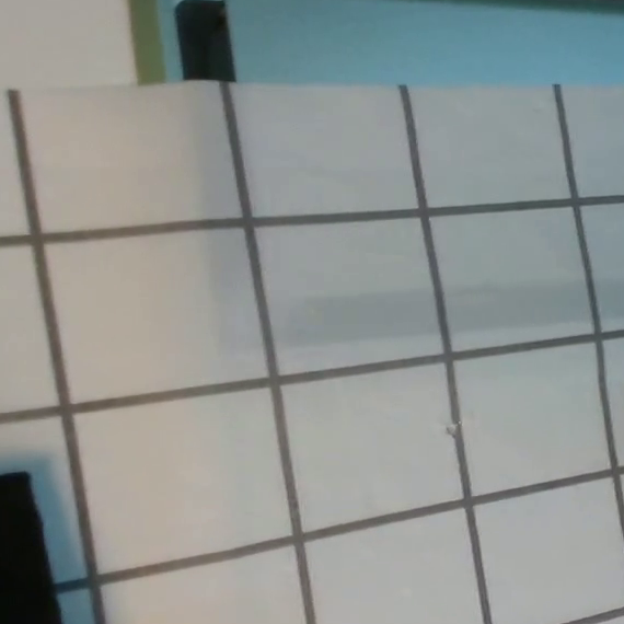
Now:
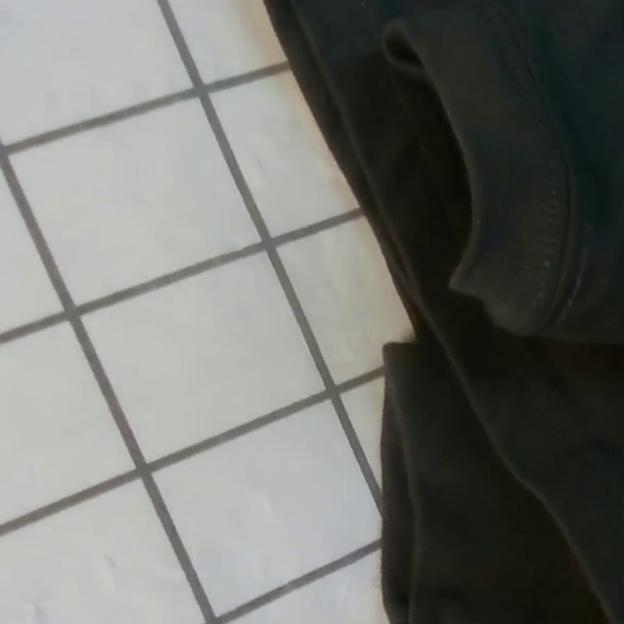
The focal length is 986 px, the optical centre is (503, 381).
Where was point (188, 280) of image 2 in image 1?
out of view
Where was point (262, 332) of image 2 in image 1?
out of view
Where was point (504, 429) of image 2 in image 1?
out of view
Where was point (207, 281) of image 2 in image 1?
out of view
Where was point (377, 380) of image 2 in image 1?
out of view
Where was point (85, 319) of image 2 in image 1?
out of view
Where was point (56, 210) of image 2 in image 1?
out of view
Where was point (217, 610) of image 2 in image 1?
out of view
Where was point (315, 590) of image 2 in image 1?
out of view
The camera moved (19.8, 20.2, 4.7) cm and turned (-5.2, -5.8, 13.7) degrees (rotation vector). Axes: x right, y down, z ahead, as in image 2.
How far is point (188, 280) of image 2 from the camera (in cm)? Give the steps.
Same point in image 1: out of view, so can't triangulate
Depth by eye ~ 23.3 cm
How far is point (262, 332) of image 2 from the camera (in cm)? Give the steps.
Same point in image 1: out of view, so can't triangulate
Depth by eye ~ 23.9 cm
